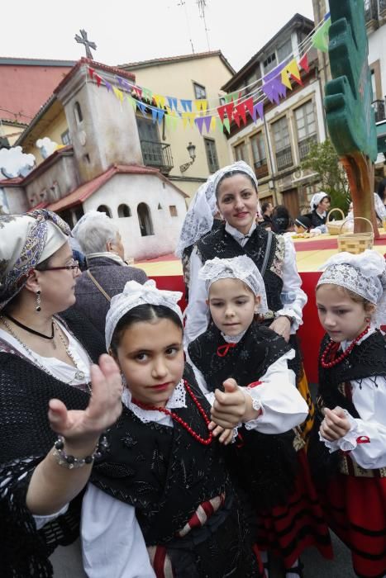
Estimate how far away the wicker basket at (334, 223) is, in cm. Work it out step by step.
Opposite edges: (338, 207), (333, 235)
Physical size: about 34.7 cm
Size in pixels = sqrt((338 - 333)^2 + (235 - 207)^2) = 28 px
Focal length: about 320 px
Distance = focal length * physical size / size in pixels = 320 * 34.7 / 28 = 396.6 cm
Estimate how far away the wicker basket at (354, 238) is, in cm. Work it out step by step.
Opposite edges: (337, 236), (374, 235)
Physical size: about 27.5 cm
Size in pixels = sqrt((374 - 337)^2 + (236 - 235)^2) = 37 px
Distance = focal length * physical size / size in pixels = 320 * 27.5 / 37 = 237.8 cm
